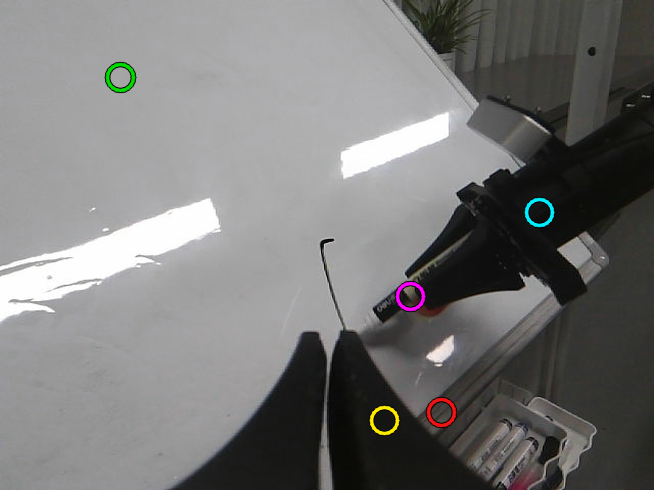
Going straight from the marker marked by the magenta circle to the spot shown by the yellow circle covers 11.8 inches.
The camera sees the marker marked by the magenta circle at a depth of 14.6 inches.
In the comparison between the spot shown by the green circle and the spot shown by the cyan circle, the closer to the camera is the spot shown by the cyan circle.
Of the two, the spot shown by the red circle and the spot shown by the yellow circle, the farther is the spot shown by the red circle.
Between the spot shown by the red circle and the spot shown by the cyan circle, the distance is 6.8 inches.
